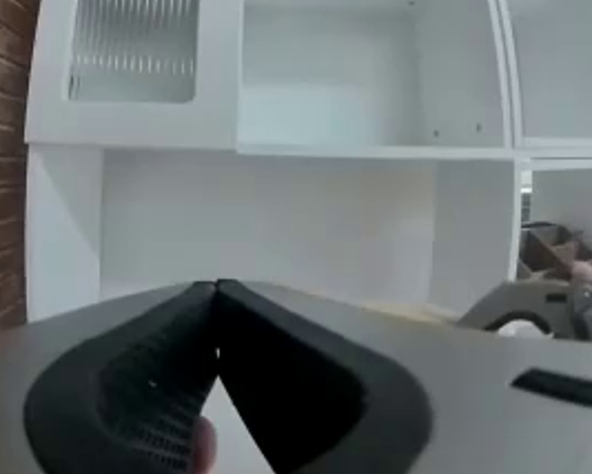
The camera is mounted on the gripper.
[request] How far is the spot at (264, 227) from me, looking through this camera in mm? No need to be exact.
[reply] The spot at (264, 227) sits about 722 mm away.
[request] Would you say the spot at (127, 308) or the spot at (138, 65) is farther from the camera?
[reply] It's the spot at (138, 65).
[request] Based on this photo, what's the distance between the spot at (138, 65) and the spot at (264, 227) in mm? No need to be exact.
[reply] Around 436 mm.
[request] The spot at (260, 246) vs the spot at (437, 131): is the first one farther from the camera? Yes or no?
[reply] yes
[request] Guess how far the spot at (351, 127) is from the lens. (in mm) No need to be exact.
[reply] That's 668 mm.
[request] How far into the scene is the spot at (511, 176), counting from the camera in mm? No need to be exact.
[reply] It's 483 mm away.
